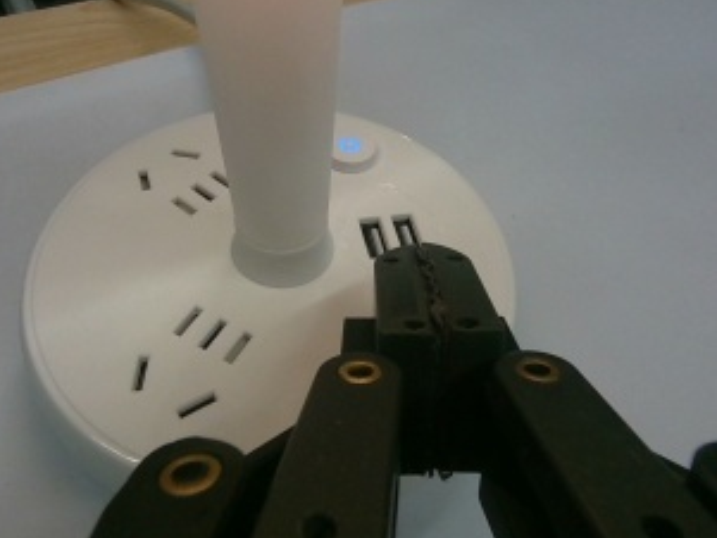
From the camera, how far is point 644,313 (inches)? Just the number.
6.3
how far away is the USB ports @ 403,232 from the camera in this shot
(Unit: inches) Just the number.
5.2
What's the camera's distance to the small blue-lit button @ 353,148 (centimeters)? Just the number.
14.6
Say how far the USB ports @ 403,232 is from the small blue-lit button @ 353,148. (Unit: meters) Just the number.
0.031
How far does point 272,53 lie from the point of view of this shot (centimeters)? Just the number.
7.7
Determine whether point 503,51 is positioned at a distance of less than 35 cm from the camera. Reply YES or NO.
YES
